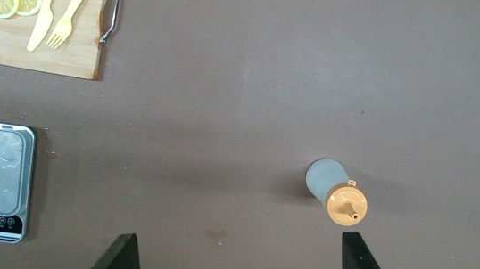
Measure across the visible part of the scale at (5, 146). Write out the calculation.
Real span ≈ 20.3 cm
Opposite edges: (5, 125), (5, 241)
Span in pixels = 241 − 125 = 116 px
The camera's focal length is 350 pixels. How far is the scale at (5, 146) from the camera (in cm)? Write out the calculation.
Distance from the camera = focal length × real span ÷ span in pixels = 350 × 20.3 ÷ 116 = 61.2 cm
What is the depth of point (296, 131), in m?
0.607
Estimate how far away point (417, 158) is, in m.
0.611
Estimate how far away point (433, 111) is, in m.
0.607
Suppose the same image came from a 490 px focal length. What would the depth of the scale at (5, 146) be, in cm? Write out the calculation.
Distance from the camera = focal length × real span ÷ span in pixels = 490 × 20.3 ÷ 116 = 85.8 cm
